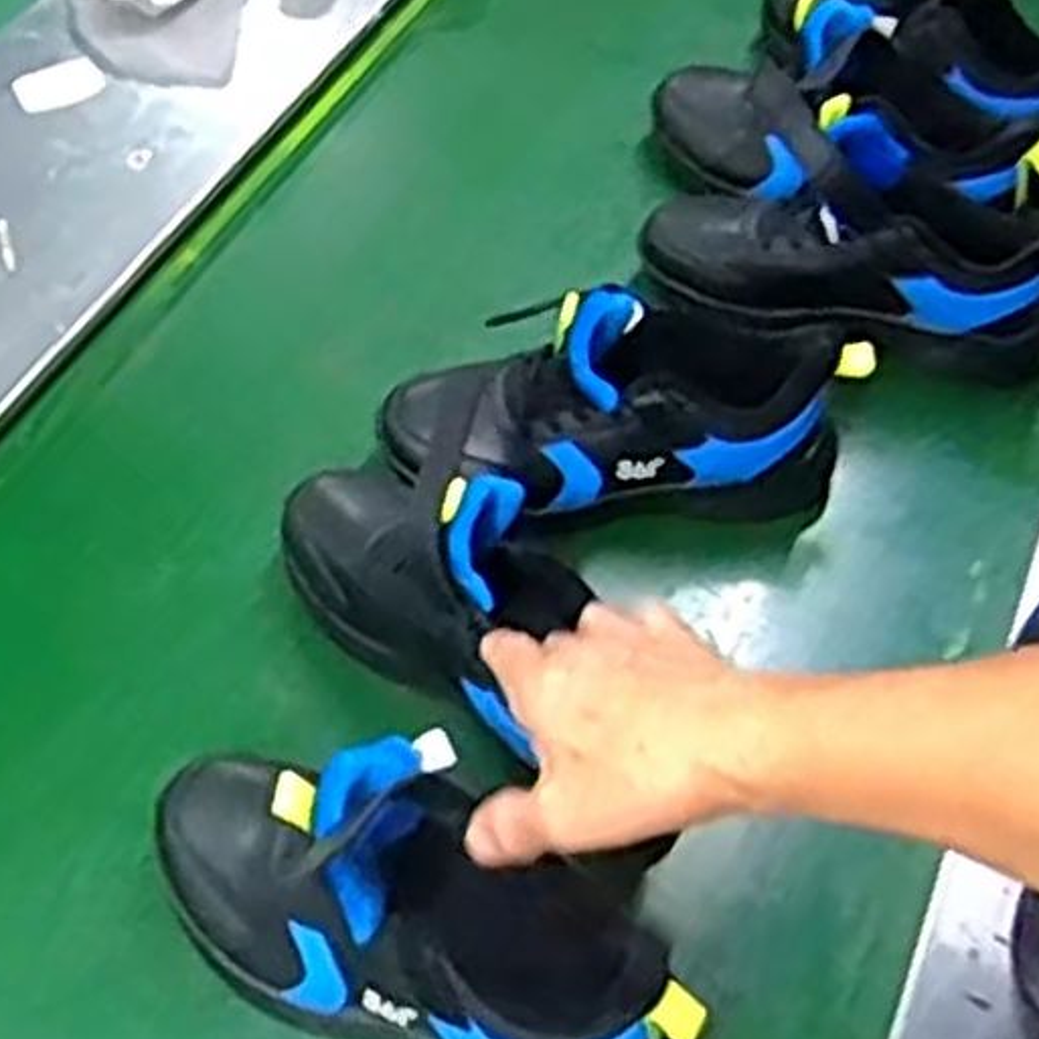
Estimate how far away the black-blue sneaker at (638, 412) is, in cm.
82.9
